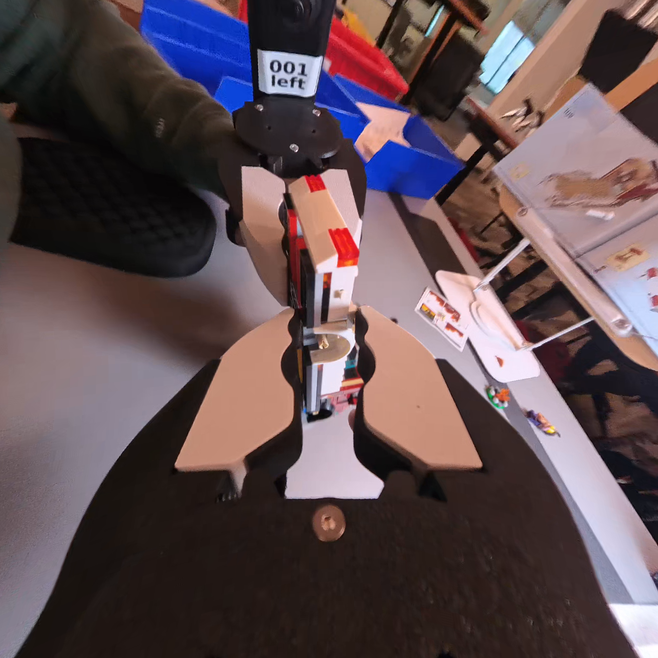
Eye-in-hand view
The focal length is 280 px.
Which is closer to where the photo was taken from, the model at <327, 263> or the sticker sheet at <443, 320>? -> model
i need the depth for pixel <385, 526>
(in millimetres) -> 49
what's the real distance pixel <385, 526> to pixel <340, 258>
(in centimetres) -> 8.5
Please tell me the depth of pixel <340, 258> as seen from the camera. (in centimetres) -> 10.6
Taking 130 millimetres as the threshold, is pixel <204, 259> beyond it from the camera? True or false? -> true
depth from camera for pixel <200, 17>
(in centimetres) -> 41.1
